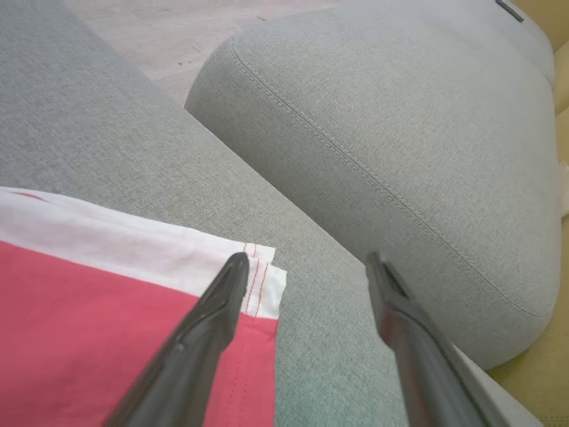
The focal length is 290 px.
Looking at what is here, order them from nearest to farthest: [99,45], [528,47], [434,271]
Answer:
[99,45] < [434,271] < [528,47]

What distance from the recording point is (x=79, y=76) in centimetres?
19.9

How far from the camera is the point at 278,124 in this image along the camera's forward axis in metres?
0.340

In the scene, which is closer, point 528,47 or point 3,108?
point 3,108

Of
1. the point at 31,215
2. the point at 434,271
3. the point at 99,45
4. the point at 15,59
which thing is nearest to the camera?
the point at 31,215

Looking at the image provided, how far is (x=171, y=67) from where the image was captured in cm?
80.7

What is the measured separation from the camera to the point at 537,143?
51.7 centimetres

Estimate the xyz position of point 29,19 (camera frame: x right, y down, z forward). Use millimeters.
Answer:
(-179, -137, 216)

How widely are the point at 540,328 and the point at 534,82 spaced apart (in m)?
0.788

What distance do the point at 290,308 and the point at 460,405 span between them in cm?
11.0

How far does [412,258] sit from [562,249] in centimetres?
32.8

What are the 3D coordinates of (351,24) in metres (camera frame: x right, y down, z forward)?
(0.103, -0.288, 0.457)

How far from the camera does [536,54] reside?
1.078m

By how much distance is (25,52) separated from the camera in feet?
0.626

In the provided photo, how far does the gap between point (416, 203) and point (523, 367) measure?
26.5 centimetres

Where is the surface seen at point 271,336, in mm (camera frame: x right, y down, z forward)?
(-6, 59, 137)

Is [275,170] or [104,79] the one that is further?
[275,170]

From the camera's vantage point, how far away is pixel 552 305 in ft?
1.047

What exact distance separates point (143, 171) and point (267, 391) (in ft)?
0.440

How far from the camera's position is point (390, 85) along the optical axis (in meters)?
0.380

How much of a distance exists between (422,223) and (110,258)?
289 millimetres

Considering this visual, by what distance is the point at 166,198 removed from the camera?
6.55 inches
